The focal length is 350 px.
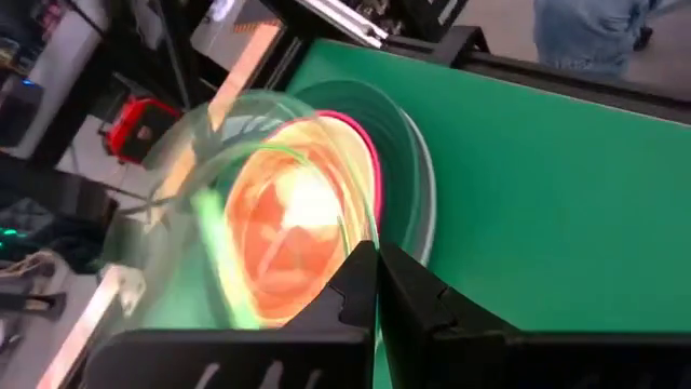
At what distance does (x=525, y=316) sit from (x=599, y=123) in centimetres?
12.3

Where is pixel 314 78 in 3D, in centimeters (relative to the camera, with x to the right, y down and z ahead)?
(-3.8, -13.7, 39.8)

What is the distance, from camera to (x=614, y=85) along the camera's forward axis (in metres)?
0.211

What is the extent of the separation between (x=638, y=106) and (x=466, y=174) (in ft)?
0.341

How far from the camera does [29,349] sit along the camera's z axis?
318.0cm

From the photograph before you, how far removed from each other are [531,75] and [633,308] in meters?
0.166

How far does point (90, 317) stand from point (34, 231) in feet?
0.904

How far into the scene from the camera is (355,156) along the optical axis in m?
0.264

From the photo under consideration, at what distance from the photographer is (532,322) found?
196 millimetres

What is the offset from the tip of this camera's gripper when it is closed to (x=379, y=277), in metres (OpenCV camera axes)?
(-0.002, 0.001, -0.021)

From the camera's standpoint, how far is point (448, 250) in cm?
24.0

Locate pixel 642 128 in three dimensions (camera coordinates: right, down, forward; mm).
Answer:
(164, -40, 193)

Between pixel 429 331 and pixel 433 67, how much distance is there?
0.279m

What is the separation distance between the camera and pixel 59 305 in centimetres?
310.6

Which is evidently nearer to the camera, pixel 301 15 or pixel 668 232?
pixel 668 232

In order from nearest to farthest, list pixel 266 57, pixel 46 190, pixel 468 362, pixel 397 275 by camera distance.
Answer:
pixel 468 362
pixel 397 275
pixel 46 190
pixel 266 57

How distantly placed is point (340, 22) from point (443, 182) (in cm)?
20.3

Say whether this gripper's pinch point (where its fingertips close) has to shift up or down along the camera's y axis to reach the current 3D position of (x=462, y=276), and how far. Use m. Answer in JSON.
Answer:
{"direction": "down", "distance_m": 0.031}

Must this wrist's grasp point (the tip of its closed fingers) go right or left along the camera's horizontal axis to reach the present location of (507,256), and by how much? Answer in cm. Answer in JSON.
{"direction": "right", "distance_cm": 8.9}

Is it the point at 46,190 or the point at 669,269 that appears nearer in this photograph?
the point at 669,269

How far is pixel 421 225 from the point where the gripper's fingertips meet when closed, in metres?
0.131

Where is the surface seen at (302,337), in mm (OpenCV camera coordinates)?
(-5, 14, 35)

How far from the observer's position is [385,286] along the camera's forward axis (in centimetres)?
8.9

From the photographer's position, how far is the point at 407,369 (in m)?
0.078

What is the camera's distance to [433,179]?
0.246 m

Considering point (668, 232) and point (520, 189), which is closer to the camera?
point (668, 232)

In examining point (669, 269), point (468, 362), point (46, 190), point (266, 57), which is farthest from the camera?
point (266, 57)
